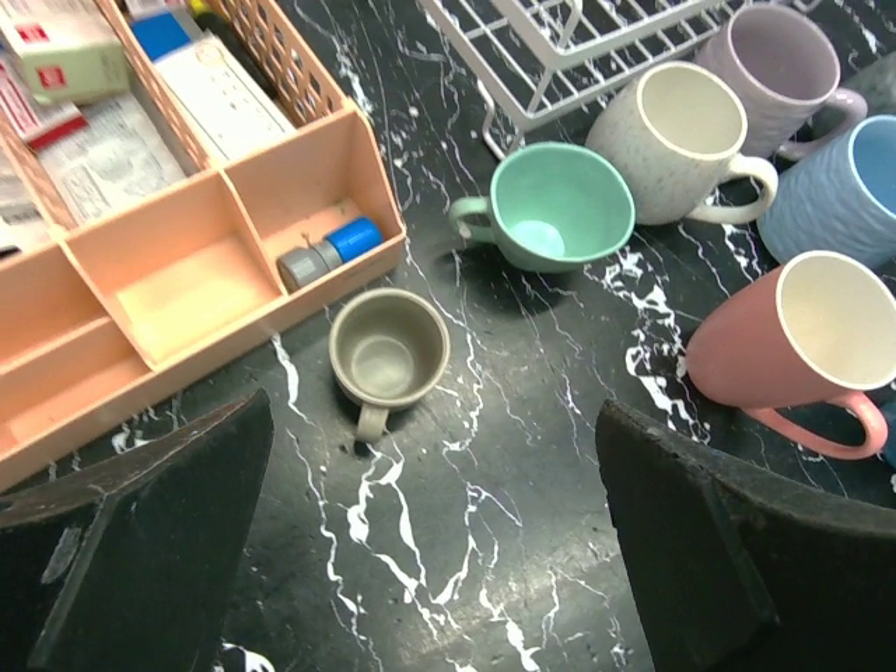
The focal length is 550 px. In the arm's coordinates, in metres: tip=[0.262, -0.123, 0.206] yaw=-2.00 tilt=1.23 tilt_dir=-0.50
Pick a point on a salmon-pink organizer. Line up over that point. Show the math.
Salmon-pink organizer: at (144, 297)
Spot straight below the gripper: (371, 479)
Gap right in the picture ≈ -0.135 m
Gap up in the picture ≈ 0.094 m
Picture right, in the arm's axes = (cos(yaw), sin(yaw)) = (cos(-2.00), sin(-2.00)) = (-0.416, -0.909)
Picture up, in the arm's axes = (-sin(yaw), cos(yaw)) = (0.909, -0.416)
Move = gap right × picture right + gap up × picture up = -0.135 × (-0.416, -0.909) + 0.094 × (0.909, -0.416) = (0.142, 0.084) m
New position = tip + move = (0.262, -0.123) + (0.142, 0.084) = (0.404, -0.039) m
Length of the move = √(0.142² + 0.084²) = 0.165 m
Lined up before moving (within 0.02 m)? 0.165 ≥ 0.02, so no
